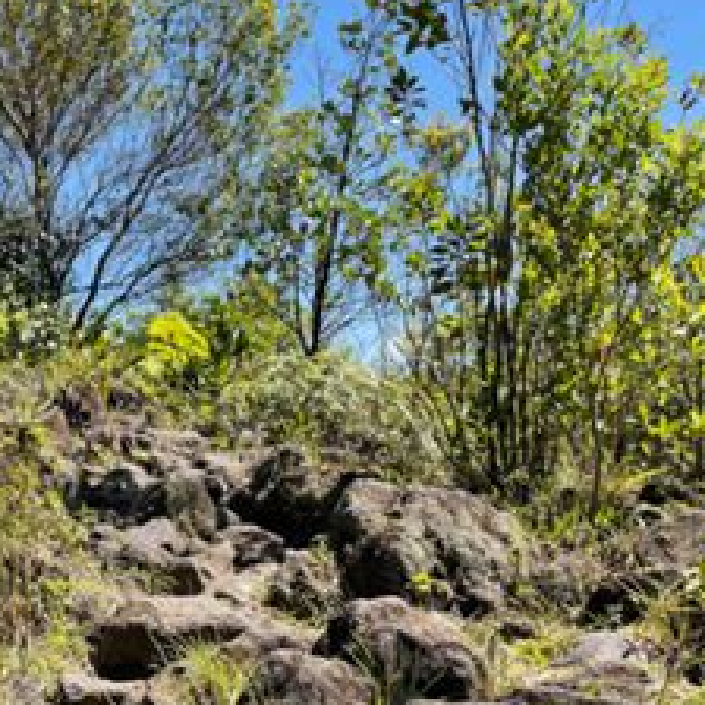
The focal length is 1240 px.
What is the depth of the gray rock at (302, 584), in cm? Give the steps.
Edges: (264, 592), (339, 592)
True size ≈ 31.0 cm
Size in pixels = 339 - 264 = 75 px
Depth = focal length · true size / size in pixels = 1240 · 31.0 / 75 = 512.5 cm
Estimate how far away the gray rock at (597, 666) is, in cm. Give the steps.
Edges: (541, 673), (659, 685)
True size ≈ 34.4 cm
Size in pixels = √((659 - 541)² + (685 - 673)²) = 119 px
Depth = focal length · true size / size in pixels = 1240 · 34.4 / 119 = 358.5 cm
